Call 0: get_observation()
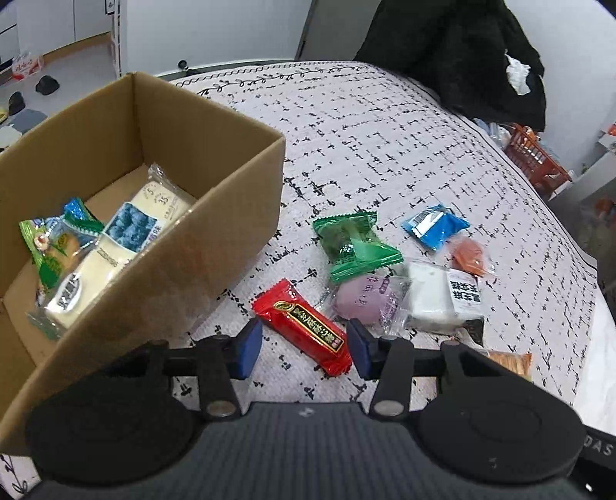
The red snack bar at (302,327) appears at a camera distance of 16 centimetres.
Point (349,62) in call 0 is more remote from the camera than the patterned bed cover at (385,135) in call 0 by 13 centimetres.
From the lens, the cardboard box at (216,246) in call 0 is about 13 centimetres away.
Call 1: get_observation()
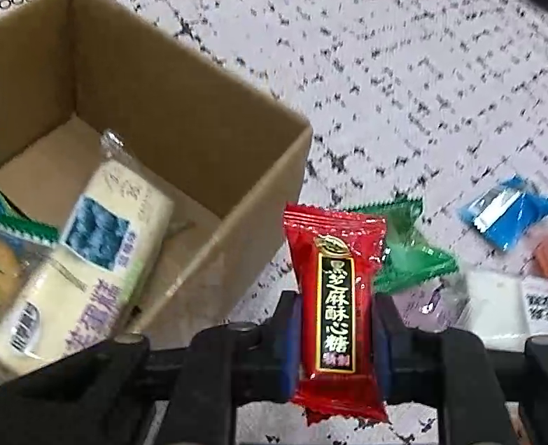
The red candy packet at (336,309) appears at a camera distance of 13 centimetres.
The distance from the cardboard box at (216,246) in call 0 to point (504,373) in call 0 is 12 centimetres.
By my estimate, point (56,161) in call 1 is 27 centimetres from the camera.
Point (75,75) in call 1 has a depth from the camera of 27 centimetres.
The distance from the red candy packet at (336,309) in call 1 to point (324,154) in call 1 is 20 centimetres.
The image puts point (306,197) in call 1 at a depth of 30 centimetres.
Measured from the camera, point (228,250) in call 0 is 14 centimetres away.
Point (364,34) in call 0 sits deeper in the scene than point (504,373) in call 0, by 88 centimetres.
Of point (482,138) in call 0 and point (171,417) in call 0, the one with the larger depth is point (482,138) in call 0.
